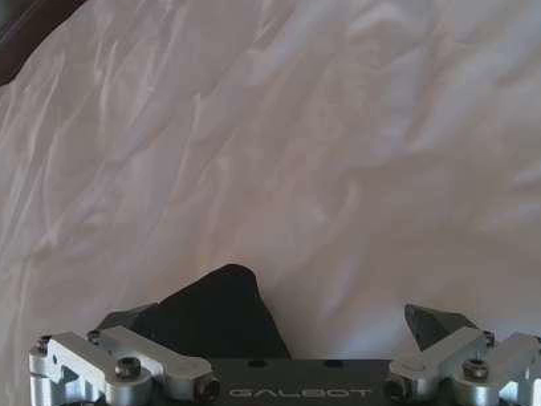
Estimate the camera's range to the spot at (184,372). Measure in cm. Maybe 12.8 centimetres.
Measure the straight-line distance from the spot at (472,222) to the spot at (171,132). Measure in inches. ~12.2 inches
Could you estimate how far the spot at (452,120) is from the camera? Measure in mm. That's 280 millimetres.
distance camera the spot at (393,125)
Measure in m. Approximately 0.307 metres.
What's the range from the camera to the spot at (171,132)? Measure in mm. The spot at (171,132) sits about 477 millimetres away.
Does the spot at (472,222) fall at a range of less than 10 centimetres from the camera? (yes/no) no
